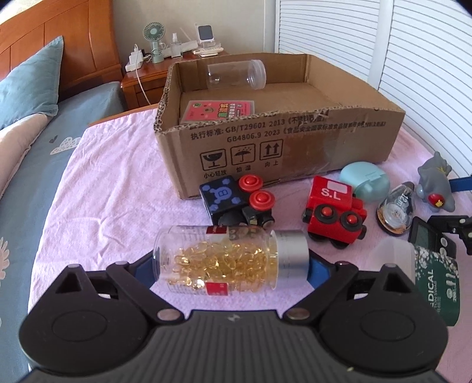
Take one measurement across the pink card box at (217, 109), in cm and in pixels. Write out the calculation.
Physical span: about 8.7 cm
Edge pixels: (184, 112), (254, 106)
Span in pixels = sqrt((254 - 184)^2 + (112 - 106)^2) = 70 px
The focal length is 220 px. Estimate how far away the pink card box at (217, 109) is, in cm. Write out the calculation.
Depth = focal length * physical span / span in pixels = 220 * 8.7 / 70 = 27.3 cm
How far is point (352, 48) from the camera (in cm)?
54.3
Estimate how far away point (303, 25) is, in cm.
73.7
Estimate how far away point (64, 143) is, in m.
0.469
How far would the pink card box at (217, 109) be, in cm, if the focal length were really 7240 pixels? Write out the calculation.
Depth = focal length * physical span / span in pixels = 7240 * 8.7 / 70 = 899.8 cm
